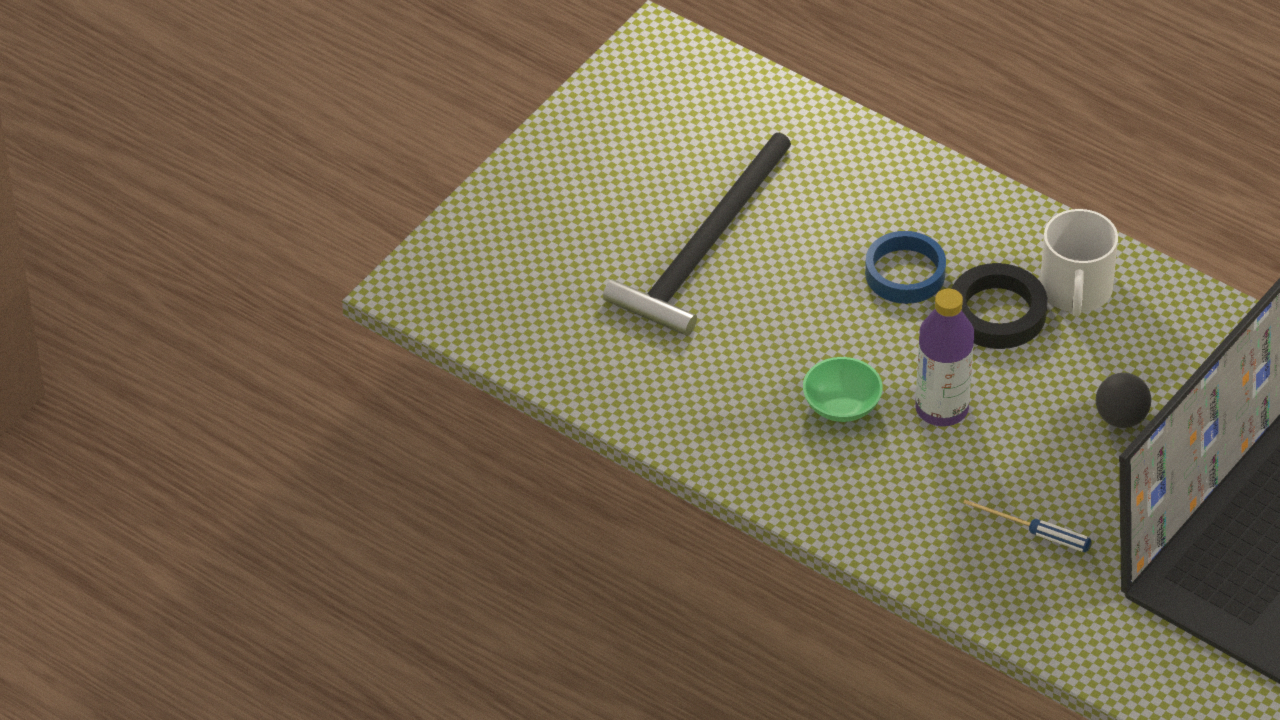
1. Guess how far the hammer located at <697, 247> is from the lens. Measure in m.
It's 5.33 m away.
2. Guess how far the spot at <1059, 171> is from the lens. Measure in m.
It's 6.31 m away.
3. Guess how far the bowl located at <842, 388> is from the lens. Measure in m.
It's 5.21 m away.
